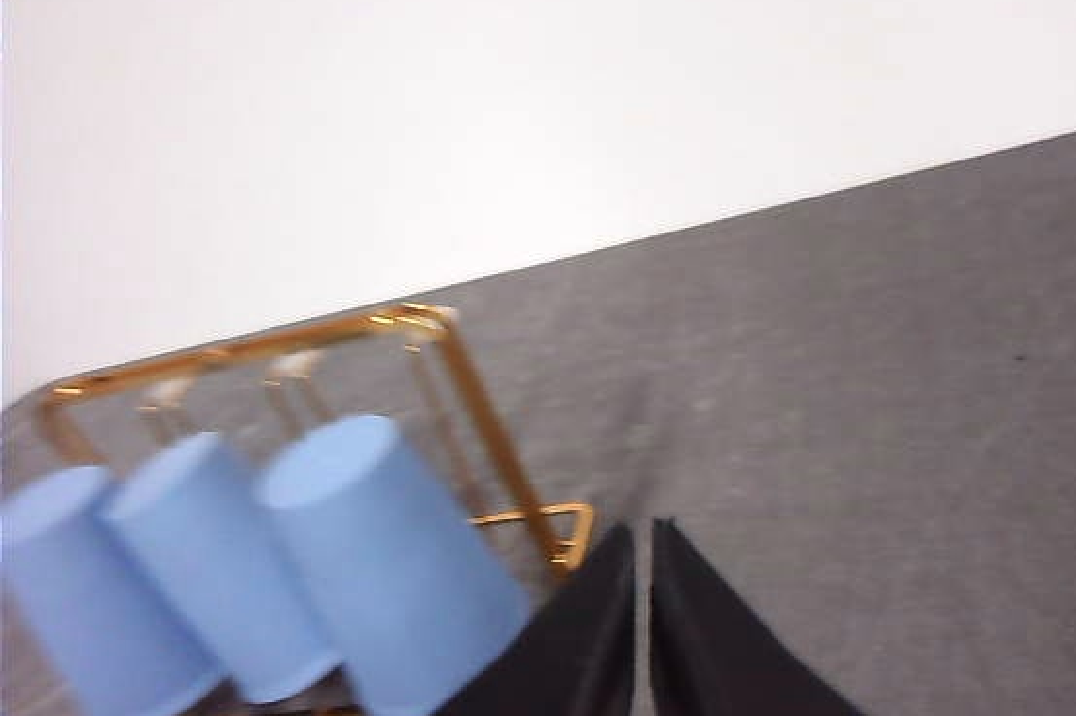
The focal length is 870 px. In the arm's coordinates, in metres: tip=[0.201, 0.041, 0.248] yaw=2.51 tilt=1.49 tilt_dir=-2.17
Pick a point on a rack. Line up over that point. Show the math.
Rack: at (485, 407)
Going straight down, the gripper lands: below the image
Error right in the image ≈ -0.110 m
Error up in the image ≈ 0.253 m
Image right, in the arm's axes = (cos(yaw), sin(yaw)) = (cos(2.51), sin(2.51)) = (-0.807, 0.590)
Image up, in the arm's axes = (-sin(yaw), cos(yaw)) = (-0.590, -0.807)
Move = error right × image right + error up × image up = -0.110 × (-0.807, 0.590) + 0.253 × (-0.590, -0.807) = (-0.060, -0.269) m
New position = tip + move = (0.201, 0.041) + (-0.060, -0.269) = (0.141, -0.228) m
Distance to move = √((-0.060)² + (-0.269)²) = 0.276 m
Already lined up (within 0.02 m)? 0.276 ≥ 0.02, so no
